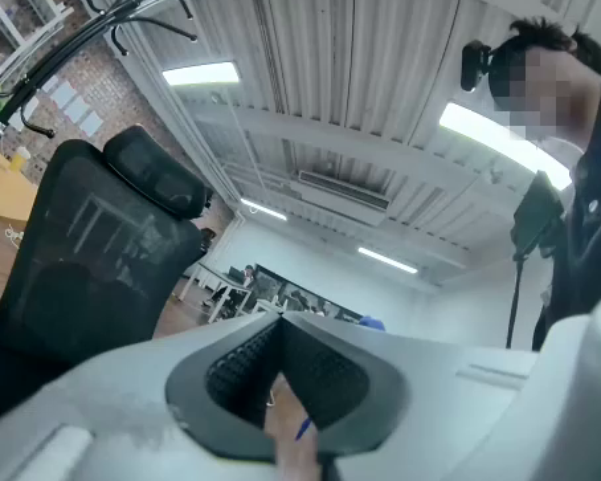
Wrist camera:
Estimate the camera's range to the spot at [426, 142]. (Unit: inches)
The spot at [426, 142] sits about 67in away.

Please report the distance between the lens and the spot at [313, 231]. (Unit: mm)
Estimated at 4284mm.

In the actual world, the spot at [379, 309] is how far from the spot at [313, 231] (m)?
roughly 2.14m

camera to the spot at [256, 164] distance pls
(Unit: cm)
Close to 286cm.

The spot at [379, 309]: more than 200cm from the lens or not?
yes

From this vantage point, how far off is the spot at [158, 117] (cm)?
220cm.

